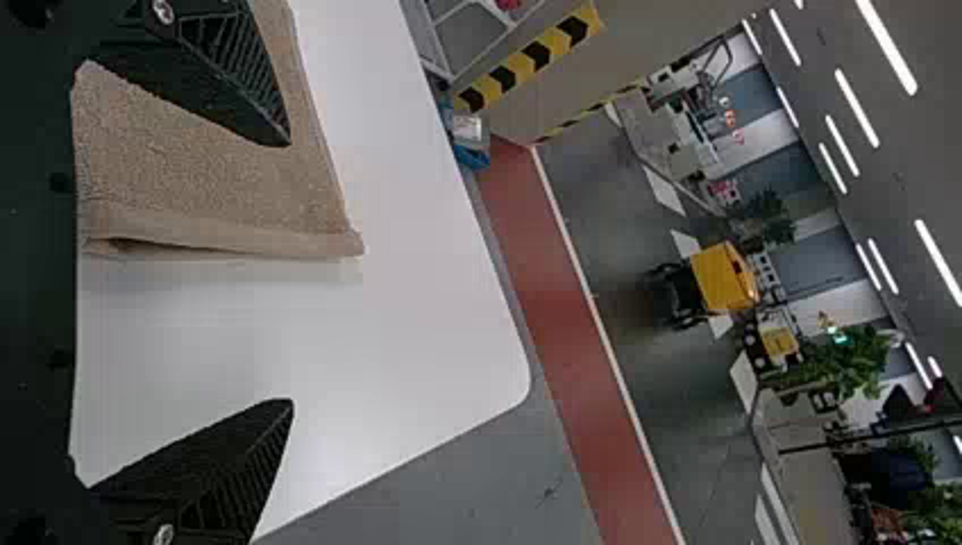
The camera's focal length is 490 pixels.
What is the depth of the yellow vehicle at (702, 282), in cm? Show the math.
Real span ≈ 51.9 cm
Edges: (694, 257), (712, 313)
Apparent span = √((712 − 694)² + (313 − 257)²) = 59 px
Distance from the camera = focal length × real span / apparent span = 490 × 51.9 / 59 = 431.0 cm
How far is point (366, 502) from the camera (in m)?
1.194
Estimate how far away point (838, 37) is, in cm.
654.2
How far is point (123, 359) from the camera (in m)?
0.212
